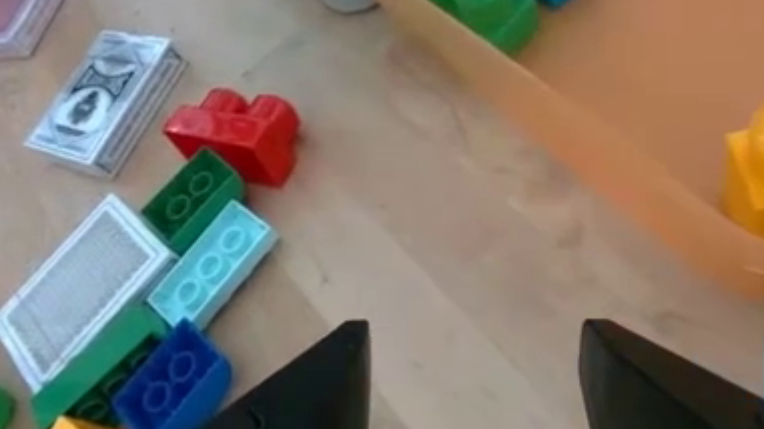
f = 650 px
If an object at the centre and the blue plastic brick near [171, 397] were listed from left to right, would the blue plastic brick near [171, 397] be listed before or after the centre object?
Before.
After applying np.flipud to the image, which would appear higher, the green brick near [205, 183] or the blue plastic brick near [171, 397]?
The blue plastic brick.
